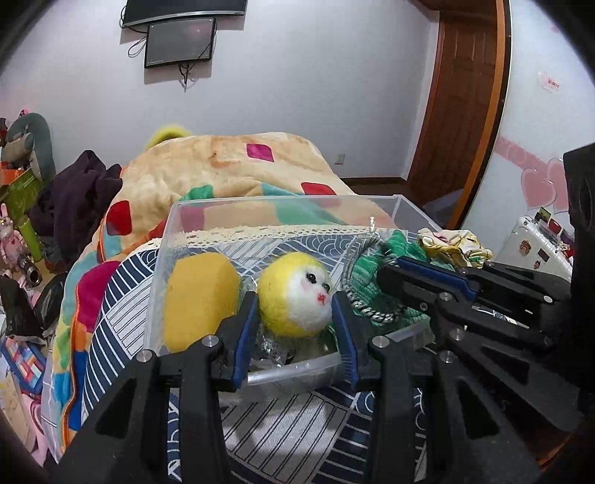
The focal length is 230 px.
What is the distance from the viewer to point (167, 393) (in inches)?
2.34

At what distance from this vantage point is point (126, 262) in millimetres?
217

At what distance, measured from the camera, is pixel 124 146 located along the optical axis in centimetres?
103.1

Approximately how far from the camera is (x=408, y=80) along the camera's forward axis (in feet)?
4.935

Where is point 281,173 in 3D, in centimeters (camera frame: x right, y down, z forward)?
(-4.5, -18.0, 59.3)

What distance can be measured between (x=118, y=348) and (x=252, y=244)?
18.7cm

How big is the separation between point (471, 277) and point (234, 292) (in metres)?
0.146

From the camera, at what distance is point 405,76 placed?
4.824ft

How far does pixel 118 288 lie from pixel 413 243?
283mm

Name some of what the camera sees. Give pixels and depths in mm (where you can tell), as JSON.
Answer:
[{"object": "blue-and-white patterned cloth", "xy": [283, 421], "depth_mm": 120}, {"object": "wooden door", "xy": [461, 93], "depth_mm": 1257}, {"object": "yellow sponge", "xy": [199, 292], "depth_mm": 107}, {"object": "hair tie", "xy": [366, 309]}, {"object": "clear plastic box", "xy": [283, 203]}]

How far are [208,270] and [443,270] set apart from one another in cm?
13.6

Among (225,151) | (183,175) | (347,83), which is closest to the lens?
(183,175)

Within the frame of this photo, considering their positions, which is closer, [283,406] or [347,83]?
[283,406]

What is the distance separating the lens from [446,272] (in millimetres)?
111

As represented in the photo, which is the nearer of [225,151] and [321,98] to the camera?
[225,151]

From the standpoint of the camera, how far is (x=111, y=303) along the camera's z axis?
0.166 m

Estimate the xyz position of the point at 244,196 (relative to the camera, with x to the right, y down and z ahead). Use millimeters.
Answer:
(-119, -98, 486)

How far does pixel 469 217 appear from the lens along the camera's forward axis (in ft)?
3.522
